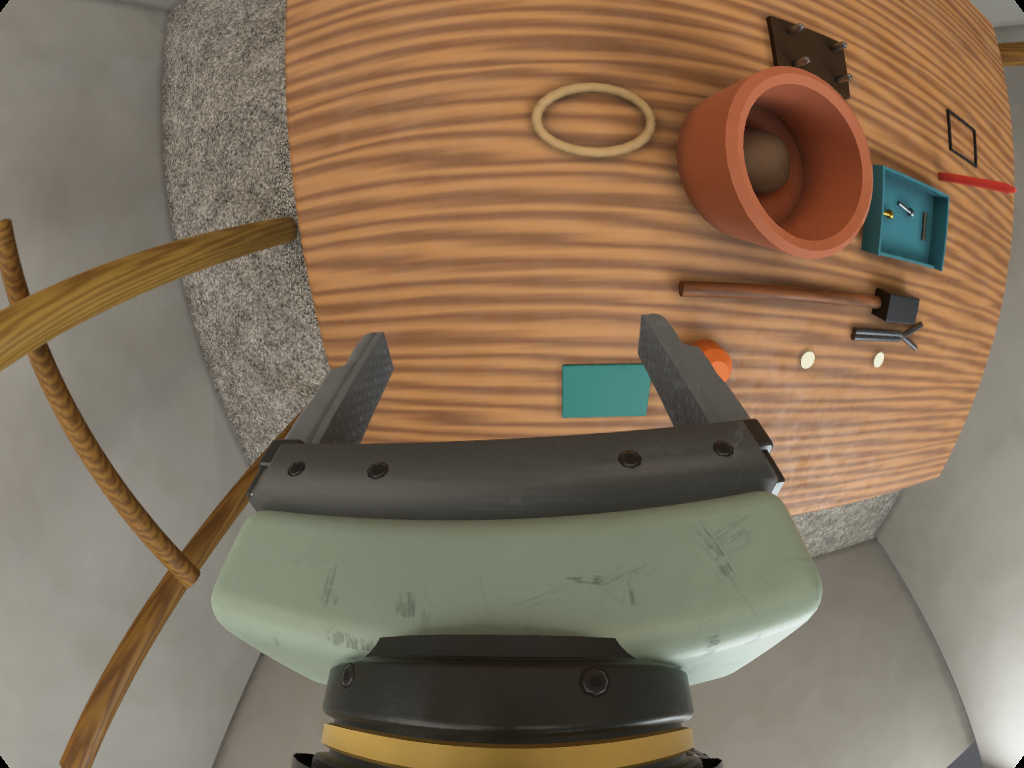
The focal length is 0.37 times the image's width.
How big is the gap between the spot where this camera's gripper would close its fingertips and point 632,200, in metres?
0.33

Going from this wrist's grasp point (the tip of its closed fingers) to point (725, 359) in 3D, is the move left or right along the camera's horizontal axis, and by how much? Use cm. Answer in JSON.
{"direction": "right", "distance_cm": 26.6}

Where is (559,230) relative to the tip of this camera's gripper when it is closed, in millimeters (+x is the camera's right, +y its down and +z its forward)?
(55, -158, 251)

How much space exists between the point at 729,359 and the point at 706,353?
36 millimetres

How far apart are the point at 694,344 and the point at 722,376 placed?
57 millimetres

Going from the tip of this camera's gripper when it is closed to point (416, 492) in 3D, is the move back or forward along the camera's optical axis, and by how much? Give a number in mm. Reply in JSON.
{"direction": "back", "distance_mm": 95}

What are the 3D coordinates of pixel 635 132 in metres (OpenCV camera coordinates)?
(0.140, -0.284, 0.351)

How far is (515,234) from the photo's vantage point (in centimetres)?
41.9

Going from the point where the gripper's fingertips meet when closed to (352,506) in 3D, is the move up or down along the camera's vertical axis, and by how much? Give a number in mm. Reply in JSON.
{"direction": "down", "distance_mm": 42}

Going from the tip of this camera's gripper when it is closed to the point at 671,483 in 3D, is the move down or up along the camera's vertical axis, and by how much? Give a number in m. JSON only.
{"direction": "down", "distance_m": 0.037}

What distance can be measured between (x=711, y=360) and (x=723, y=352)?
0.074ft

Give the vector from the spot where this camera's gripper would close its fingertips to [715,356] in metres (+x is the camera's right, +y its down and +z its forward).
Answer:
(0.251, -0.016, 0.262)

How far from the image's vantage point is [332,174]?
1.287 ft

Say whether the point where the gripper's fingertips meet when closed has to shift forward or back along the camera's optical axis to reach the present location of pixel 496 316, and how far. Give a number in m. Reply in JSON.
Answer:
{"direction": "forward", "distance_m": 0.305}

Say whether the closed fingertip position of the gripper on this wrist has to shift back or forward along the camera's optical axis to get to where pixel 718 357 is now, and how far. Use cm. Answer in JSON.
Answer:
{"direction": "forward", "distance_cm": 26.1}

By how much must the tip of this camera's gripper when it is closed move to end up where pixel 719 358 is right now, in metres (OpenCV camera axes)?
(0.256, -0.013, 0.260)

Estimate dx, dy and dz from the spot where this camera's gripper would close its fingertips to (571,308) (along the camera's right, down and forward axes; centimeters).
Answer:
(7.2, -7.4, 29.3)

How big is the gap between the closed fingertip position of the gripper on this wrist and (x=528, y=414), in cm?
37.3

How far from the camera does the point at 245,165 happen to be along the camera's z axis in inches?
40.02

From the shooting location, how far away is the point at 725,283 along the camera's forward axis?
40.9cm
